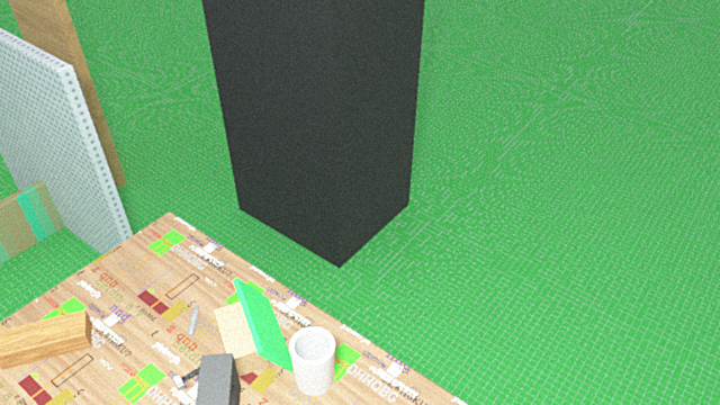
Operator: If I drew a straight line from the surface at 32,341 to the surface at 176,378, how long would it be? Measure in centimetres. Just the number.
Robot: 19.5
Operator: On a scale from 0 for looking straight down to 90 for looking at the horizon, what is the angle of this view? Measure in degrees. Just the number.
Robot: 49
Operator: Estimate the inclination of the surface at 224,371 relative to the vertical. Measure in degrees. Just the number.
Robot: 89
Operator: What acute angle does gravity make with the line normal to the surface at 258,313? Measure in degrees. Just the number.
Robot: 59
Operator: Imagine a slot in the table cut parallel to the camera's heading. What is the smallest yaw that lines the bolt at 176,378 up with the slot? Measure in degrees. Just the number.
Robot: 52
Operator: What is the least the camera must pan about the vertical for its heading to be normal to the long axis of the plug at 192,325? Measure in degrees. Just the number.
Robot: 88
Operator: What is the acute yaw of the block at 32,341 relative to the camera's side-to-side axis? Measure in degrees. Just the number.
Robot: 19
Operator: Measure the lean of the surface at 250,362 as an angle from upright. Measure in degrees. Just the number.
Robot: 0
